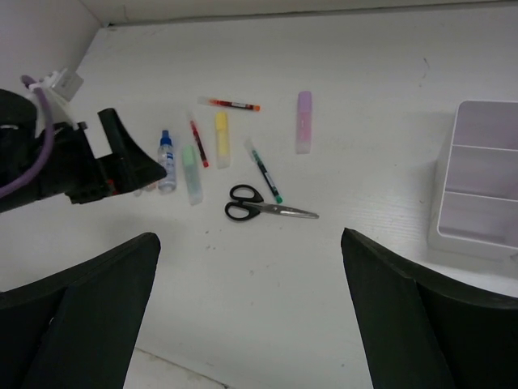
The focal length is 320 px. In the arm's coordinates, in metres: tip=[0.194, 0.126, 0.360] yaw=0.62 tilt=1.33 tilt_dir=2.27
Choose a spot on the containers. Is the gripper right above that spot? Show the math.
Containers: at (477, 243)
Going straight down, the gripper lands at: (329, 310)
Error right in the picture ≈ 0.183 m
Error up in the picture ≈ 0.061 m
Picture right, in the arm's axes = (cos(yaw), sin(yaw)) = (cos(0.62), sin(0.62)) = (0.814, 0.581)
Picture up, in the arm's axes = (-sin(yaw), cos(yaw)) = (-0.581, 0.814)
Move = error right * picture right + error up * picture up = 0.183 * (0.814, 0.581) + 0.061 * (-0.581, 0.814) = (0.114, 0.156) m
Target = tip + move = (0.194, 0.126) + (0.114, 0.156) = (0.308, 0.282) m
Length of the move = sqrt(0.114^2 + 0.156^2) = 0.193 m
Lined up (within 0.02 m)? 0.193 >= 0.02, so no
